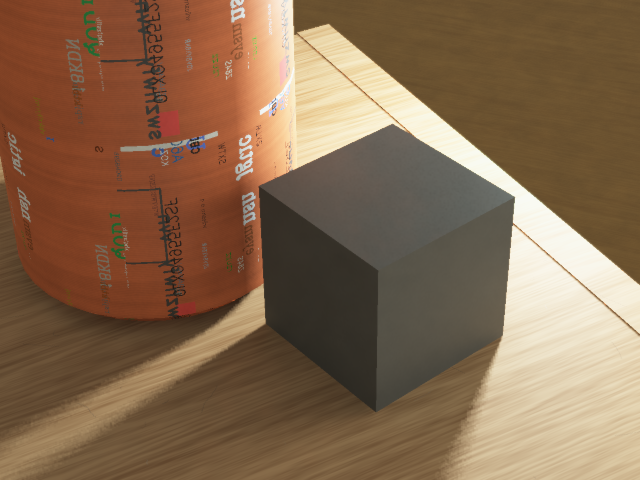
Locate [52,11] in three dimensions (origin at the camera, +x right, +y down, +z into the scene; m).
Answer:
(-0.067, -0.057, 0.336)

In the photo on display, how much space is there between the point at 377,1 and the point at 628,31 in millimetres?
703

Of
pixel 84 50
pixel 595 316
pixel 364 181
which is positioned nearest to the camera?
pixel 84 50

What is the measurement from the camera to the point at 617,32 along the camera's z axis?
11.989ft

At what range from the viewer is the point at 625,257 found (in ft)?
9.373

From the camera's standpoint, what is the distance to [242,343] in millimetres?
393

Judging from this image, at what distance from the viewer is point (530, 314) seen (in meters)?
0.402

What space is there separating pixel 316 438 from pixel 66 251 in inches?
3.56

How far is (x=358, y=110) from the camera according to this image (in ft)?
1.627

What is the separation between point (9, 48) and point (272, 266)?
0.094 meters

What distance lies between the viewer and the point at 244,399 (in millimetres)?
374

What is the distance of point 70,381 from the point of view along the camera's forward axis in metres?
0.381

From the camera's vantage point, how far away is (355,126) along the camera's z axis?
19.18 inches

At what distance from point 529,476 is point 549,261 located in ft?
0.304

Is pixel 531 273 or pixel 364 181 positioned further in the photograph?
pixel 531 273

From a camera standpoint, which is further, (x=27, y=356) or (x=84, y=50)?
(x=27, y=356)

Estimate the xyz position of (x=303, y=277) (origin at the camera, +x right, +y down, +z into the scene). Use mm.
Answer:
(-5, 10, 371)

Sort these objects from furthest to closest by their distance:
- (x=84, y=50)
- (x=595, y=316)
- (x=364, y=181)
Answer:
(x=595, y=316) → (x=364, y=181) → (x=84, y=50)

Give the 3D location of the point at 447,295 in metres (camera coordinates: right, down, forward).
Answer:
(0.035, 0.015, 0.365)

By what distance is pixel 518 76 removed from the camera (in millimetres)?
3472

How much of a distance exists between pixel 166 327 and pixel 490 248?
3.94 inches
